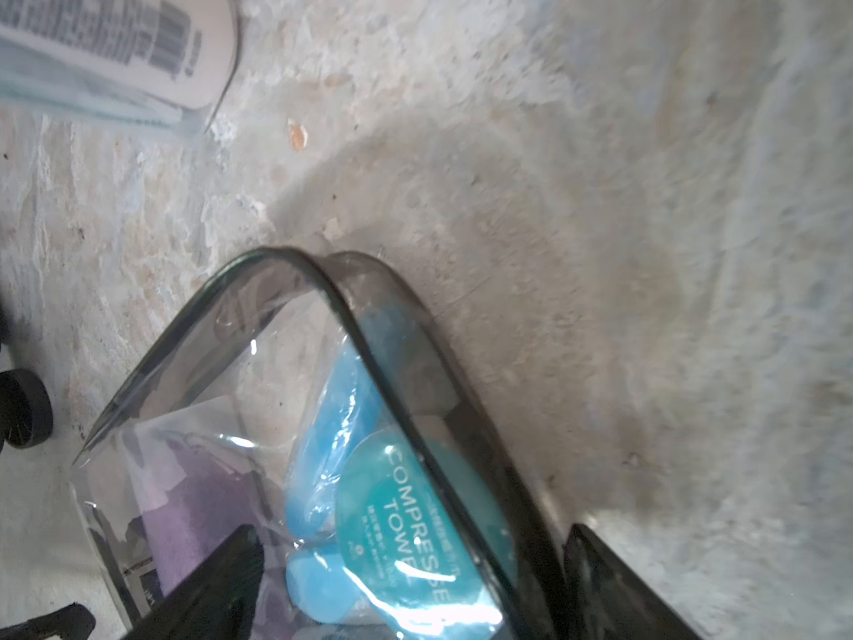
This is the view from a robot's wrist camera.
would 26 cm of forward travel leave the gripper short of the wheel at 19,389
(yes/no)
no

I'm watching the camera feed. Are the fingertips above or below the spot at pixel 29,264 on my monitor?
below

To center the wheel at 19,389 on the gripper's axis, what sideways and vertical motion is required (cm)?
left 27.7, then down 6.8

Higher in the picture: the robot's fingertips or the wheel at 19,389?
the wheel at 19,389

